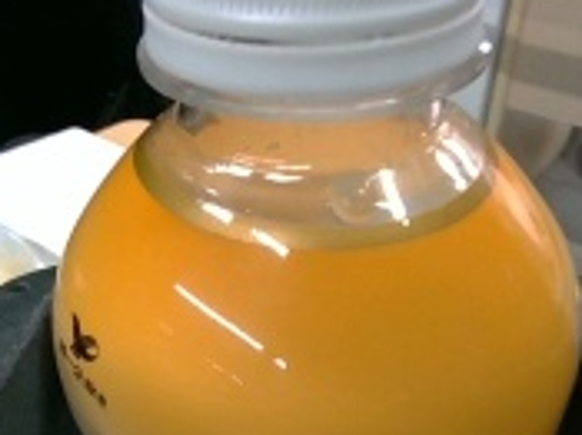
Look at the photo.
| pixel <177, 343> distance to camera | 0.064 metres |
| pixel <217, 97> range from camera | 0.063 metres |
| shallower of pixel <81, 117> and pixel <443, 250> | Pixel <443, 250> |
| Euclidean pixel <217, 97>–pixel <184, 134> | 0.008 metres |
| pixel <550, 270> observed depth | 0.074 metres |
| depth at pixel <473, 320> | 0.065 metres |
